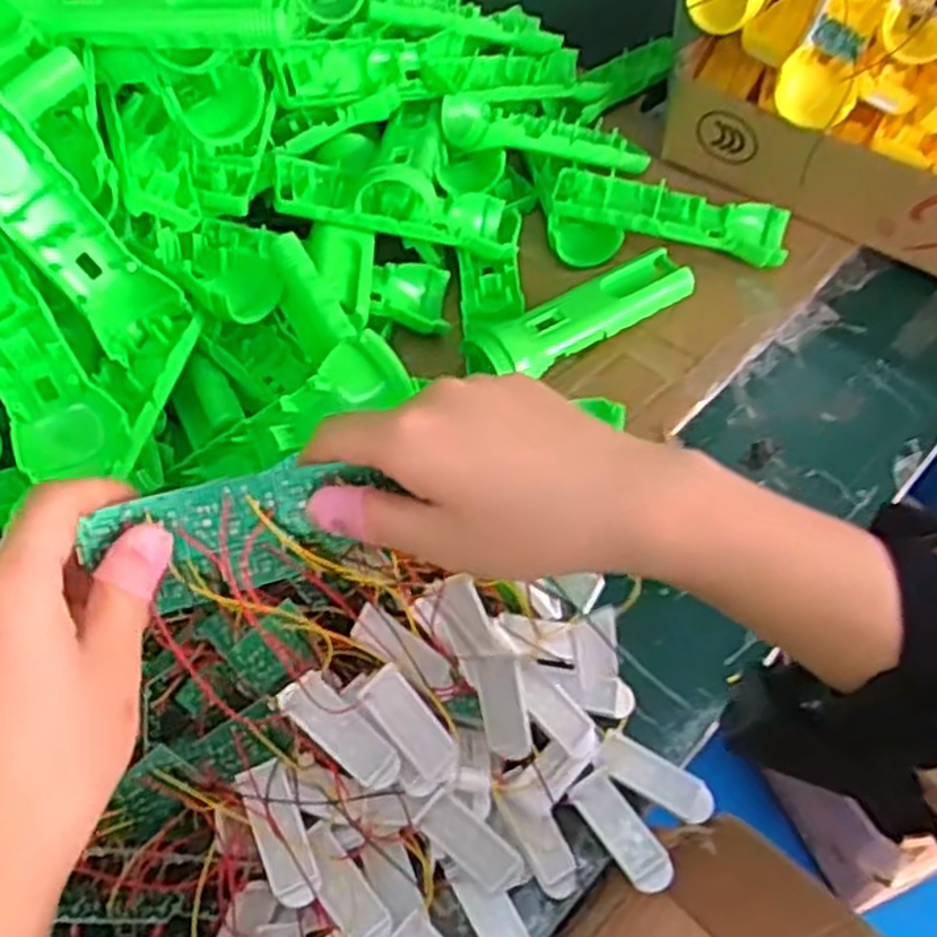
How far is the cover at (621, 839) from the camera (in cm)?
41.3
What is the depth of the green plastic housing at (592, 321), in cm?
58.1
